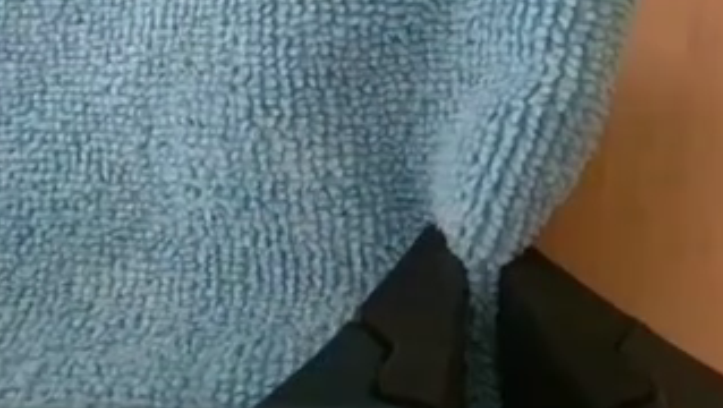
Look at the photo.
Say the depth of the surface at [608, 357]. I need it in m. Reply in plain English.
Measured from the camera, the surface at [608, 357] is 0.067 m away.
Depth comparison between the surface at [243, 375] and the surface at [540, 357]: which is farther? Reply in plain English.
In terms of distance to the camera, between the surface at [243, 375] and the surface at [540, 357] the larger belongs to the surface at [243, 375].
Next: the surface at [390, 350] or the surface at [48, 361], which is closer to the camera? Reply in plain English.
Between the surface at [390, 350] and the surface at [48, 361], the lens is nearest to the surface at [390, 350].
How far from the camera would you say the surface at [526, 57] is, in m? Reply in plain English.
The distance from the camera to the surface at [526, 57] comes out to 0.096 m.
